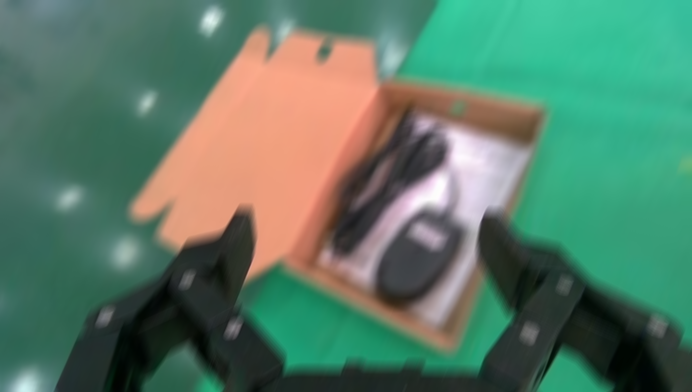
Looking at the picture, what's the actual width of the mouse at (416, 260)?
Approximately 2.2 inches.
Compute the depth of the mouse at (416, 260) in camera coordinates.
Approximately 13.6 inches.
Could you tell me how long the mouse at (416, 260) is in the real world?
Approximately 4.0 inches.
